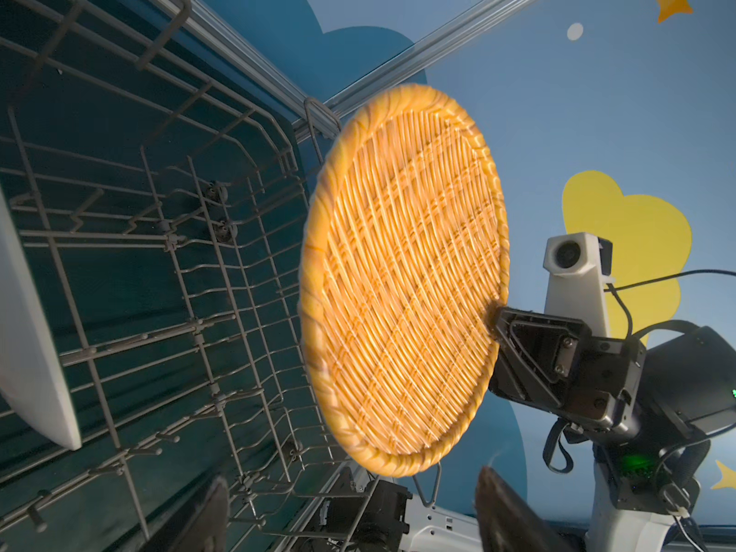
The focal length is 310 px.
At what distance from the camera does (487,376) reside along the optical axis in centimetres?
20.9

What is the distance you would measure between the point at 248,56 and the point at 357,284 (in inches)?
21.60

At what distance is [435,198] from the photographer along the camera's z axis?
165 mm

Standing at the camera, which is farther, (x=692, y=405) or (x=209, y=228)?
(x=209, y=228)

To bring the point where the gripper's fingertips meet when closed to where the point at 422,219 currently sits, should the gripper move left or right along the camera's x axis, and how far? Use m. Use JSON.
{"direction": "right", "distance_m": 0.033}

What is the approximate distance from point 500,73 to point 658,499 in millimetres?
686

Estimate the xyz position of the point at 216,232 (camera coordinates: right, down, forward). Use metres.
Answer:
(-0.215, -0.054, 0.432)

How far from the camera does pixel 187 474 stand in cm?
31.6

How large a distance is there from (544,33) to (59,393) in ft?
2.742

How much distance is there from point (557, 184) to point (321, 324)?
688 mm

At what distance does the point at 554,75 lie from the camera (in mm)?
642

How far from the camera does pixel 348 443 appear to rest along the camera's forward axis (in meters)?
0.118

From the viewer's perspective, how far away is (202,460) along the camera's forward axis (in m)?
0.335

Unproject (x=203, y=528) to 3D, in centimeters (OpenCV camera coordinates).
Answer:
(-3.5, 4.9, 5.8)

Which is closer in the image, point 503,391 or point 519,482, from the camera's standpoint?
point 503,391

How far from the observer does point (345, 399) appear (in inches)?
4.88

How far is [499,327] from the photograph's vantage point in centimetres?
21.3

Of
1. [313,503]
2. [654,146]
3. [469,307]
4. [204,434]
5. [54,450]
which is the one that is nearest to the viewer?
[469,307]

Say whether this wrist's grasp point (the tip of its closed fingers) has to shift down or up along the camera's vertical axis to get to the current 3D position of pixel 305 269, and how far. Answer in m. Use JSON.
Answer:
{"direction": "up", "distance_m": 0.061}

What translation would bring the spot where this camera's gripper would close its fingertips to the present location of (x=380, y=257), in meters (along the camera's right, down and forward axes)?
(0.011, -0.066, 0.052)

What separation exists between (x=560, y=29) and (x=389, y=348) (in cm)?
74.5

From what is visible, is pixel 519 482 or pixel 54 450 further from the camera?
pixel 519 482

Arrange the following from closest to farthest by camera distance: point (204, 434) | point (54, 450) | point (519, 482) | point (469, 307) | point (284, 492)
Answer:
point (469, 307) → point (54, 450) → point (204, 434) → point (284, 492) → point (519, 482)

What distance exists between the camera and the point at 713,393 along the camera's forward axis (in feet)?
0.794

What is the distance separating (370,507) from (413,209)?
1.502 ft

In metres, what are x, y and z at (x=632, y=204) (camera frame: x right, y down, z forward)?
(0.482, -0.118, 0.610)

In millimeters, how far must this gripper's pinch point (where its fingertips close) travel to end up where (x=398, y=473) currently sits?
60
